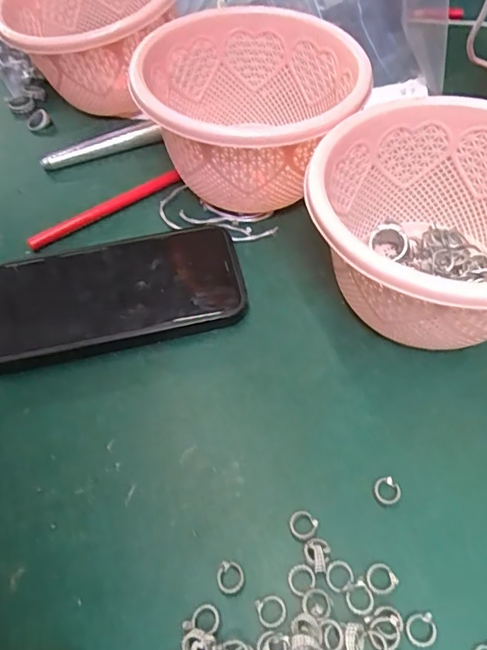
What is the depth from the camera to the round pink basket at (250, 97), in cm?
35.4
